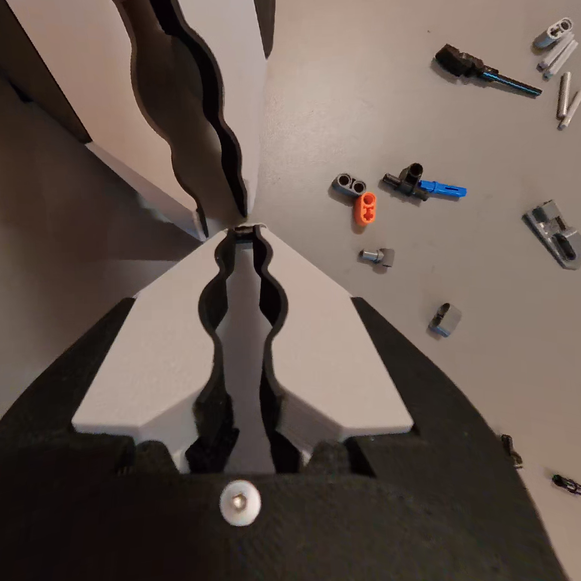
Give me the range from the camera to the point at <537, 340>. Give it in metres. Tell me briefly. Estimated at 0.197 metres.
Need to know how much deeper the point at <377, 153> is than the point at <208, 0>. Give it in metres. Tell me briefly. Close to 0.084 metres.
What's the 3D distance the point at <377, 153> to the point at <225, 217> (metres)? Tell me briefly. About 0.085 metres, straight-line.
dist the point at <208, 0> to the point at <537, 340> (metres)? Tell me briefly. I'd say 0.211 metres.
